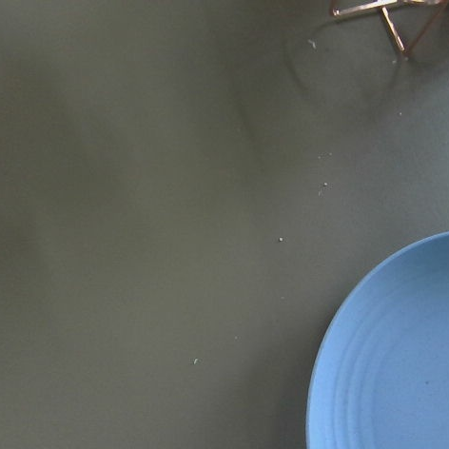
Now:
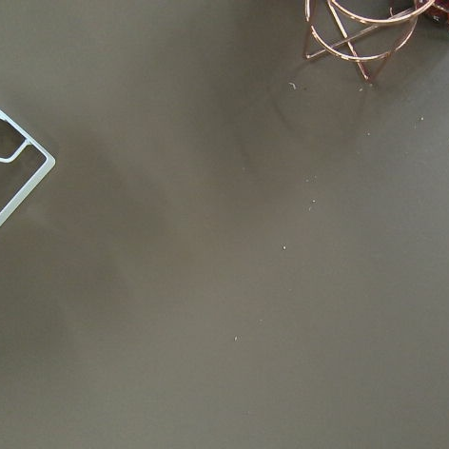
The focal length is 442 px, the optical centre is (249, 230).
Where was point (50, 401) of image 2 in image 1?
out of view
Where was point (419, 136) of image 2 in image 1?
out of view
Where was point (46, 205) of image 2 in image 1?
out of view
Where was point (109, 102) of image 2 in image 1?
[75, 24]
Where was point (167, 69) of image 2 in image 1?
[158, 0]
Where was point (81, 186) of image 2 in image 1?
[12, 121]
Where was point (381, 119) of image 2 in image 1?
[417, 99]
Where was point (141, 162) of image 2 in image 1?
[102, 102]
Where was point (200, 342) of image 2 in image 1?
[143, 361]
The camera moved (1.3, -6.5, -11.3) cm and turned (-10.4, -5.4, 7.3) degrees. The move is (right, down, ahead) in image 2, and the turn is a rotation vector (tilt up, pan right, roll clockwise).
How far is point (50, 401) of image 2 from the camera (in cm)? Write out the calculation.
Match in image 1: out of view, so can't triangulate
Estimated depth ≈ 39.3 cm
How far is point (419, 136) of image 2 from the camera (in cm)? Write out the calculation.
Match in image 1: out of view, so can't triangulate
Estimated depth ≈ 39.2 cm
